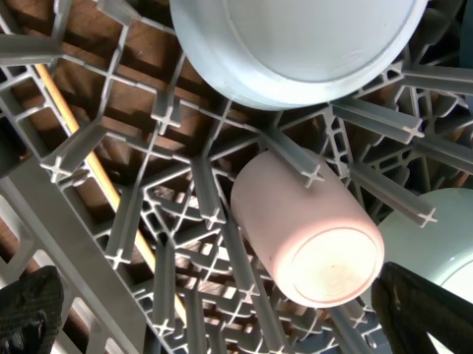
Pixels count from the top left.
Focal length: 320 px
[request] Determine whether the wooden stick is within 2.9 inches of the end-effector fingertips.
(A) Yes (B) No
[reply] (B)
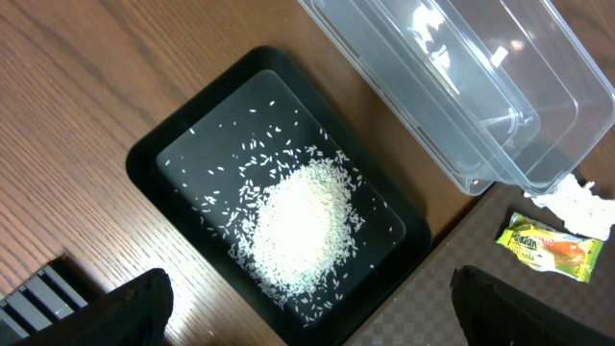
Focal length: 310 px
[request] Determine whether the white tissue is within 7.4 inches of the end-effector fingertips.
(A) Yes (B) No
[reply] (B)
